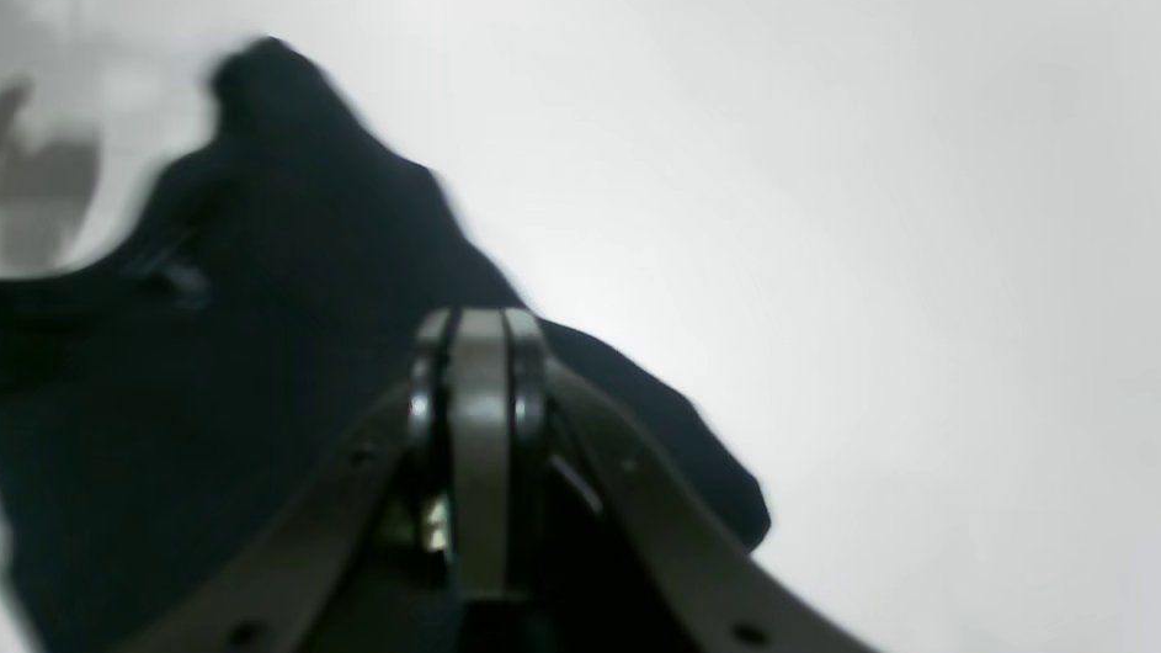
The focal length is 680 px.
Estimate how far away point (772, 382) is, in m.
0.228
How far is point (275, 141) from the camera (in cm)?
26.9
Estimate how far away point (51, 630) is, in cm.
24.8
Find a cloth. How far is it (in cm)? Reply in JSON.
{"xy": [160, 375], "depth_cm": 26.1}
